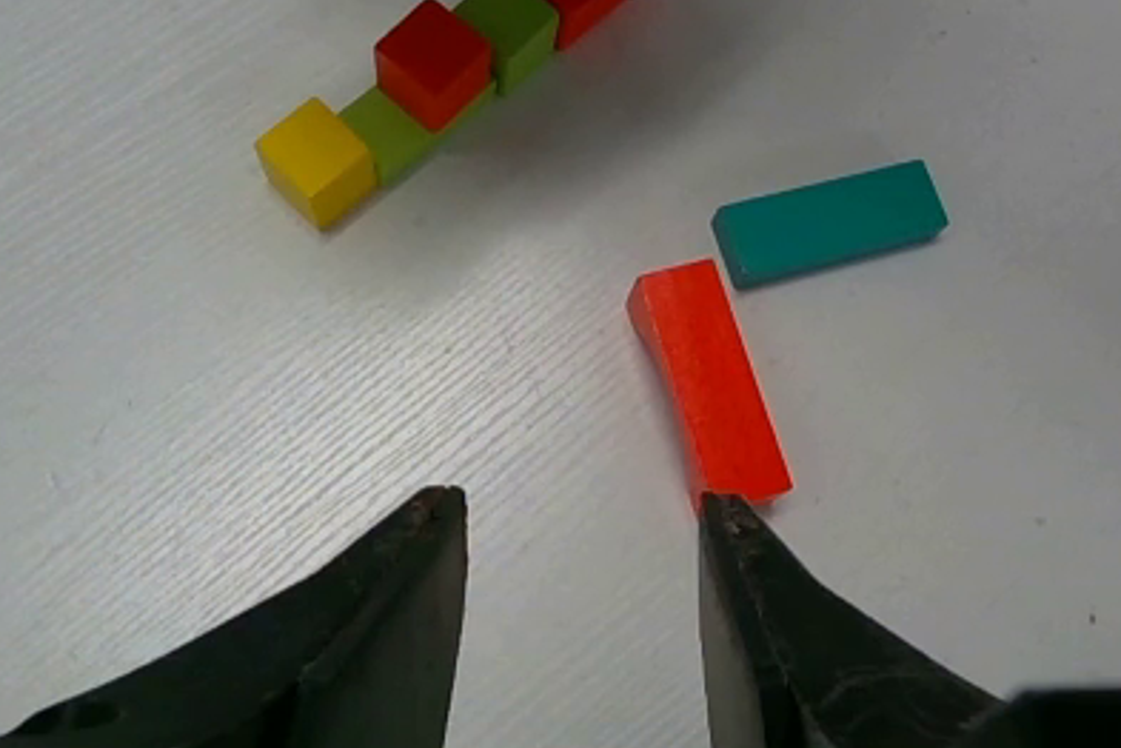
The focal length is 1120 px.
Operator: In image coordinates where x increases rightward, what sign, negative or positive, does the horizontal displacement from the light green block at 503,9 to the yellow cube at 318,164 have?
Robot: negative
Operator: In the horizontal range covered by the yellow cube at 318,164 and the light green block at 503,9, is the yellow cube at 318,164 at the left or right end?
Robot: left
